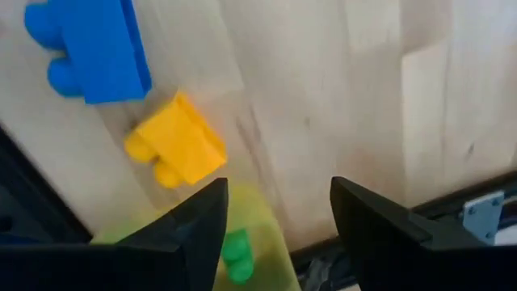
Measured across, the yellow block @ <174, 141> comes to 5.5cm.
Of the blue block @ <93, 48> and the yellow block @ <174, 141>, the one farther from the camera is the yellow block.
